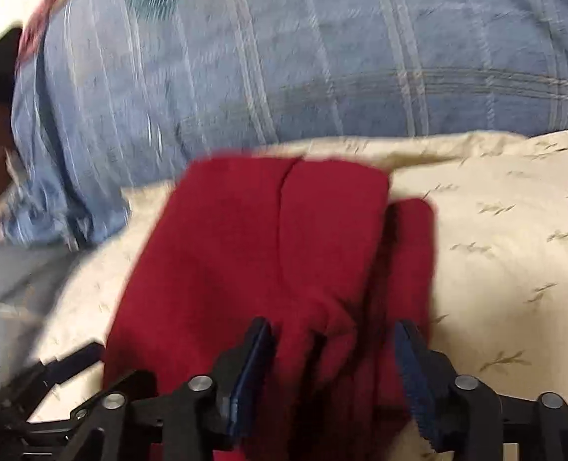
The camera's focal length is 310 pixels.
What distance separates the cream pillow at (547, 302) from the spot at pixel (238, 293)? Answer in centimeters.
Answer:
18.2 centimeters
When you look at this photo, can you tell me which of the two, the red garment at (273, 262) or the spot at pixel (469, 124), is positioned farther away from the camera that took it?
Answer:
The spot at pixel (469, 124)
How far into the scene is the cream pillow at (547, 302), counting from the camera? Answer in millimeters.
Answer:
120 millimeters
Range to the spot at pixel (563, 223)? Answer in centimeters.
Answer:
14.5 centimeters
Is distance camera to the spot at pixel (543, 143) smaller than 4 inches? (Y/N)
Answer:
N
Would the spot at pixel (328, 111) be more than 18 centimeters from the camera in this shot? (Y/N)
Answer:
Y
